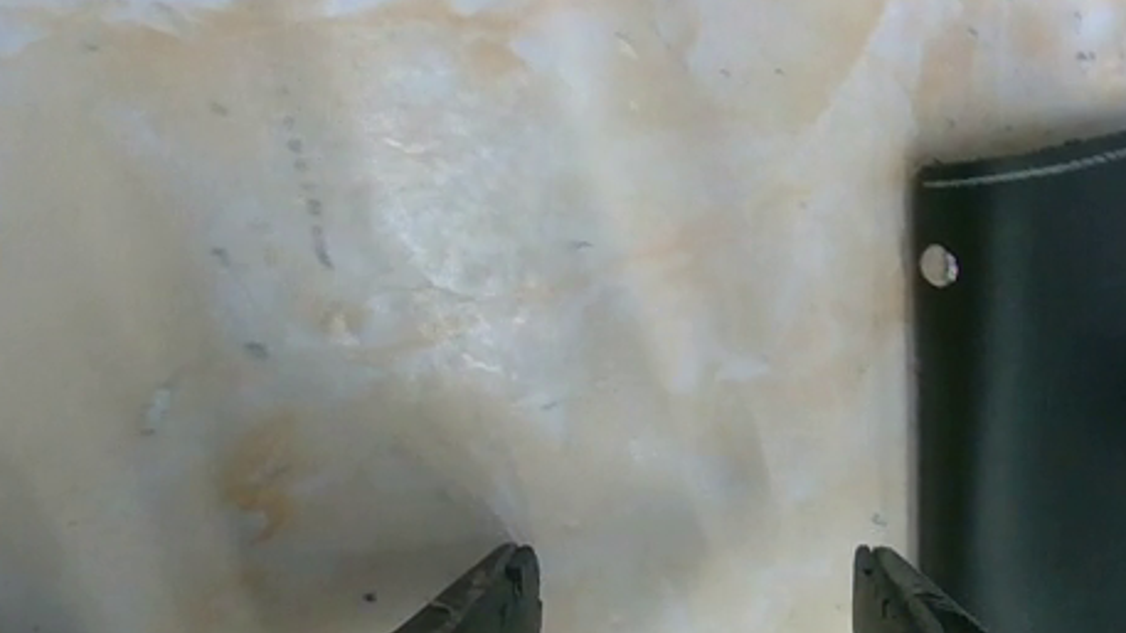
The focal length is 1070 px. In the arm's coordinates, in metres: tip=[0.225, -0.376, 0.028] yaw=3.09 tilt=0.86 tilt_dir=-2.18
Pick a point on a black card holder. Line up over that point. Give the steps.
Black card holder: pixel (1097, 410)
Where the gripper would land: (631, 546)
Error right in the picture ≈ 0.085 m
Error up in the picture ≈ 0.016 m
Picture right, in the arm's axes = (cos(yaw), sin(yaw)) = (cos(3.09), sin(3.09)) = (-0.999, 0.052)
Picture up, in the arm's axes = (-sin(yaw), cos(yaw)) = (-0.052, -0.999)
Move = error right × picture right + error up × picture up = 0.085 × (-0.999, 0.052) + 0.016 × (-0.052, -0.999) = (-0.086, -0.012) m
Target = tip + move = (0.225, -0.376) + (-0.086, -0.012) = (0.139, -0.388) m
Distance to move = √((-0.086)² + (-0.012)²) = 0.087 m
Lined up before moving (within 0.02 m)? 0.087 ≥ 0.02, so no
